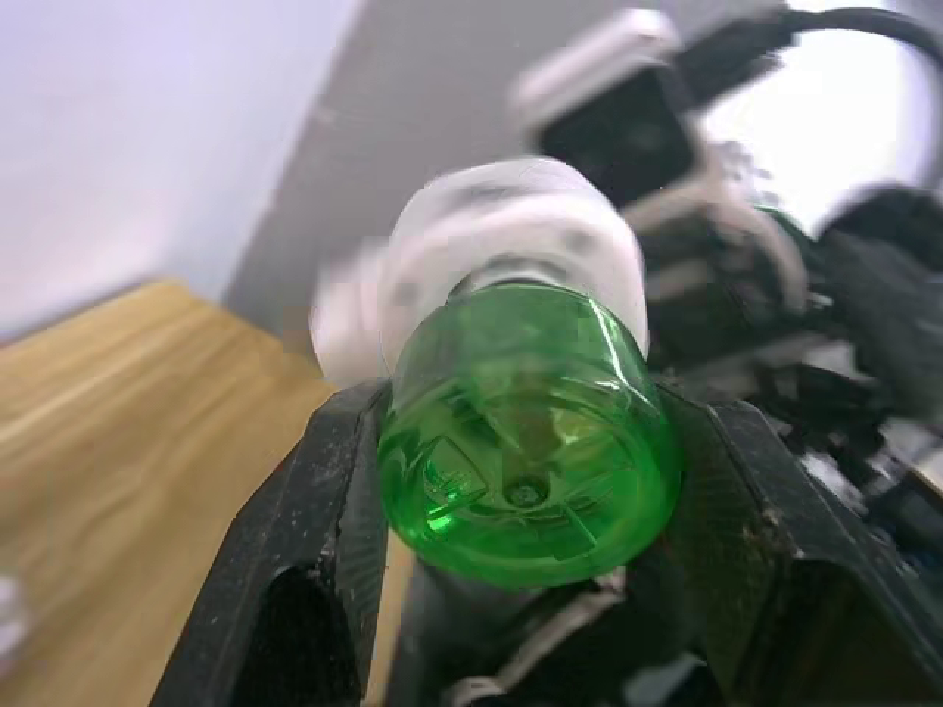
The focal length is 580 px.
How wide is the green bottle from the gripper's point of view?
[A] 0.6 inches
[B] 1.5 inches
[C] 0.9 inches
B
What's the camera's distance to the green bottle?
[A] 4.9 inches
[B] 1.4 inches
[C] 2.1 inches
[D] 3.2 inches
D
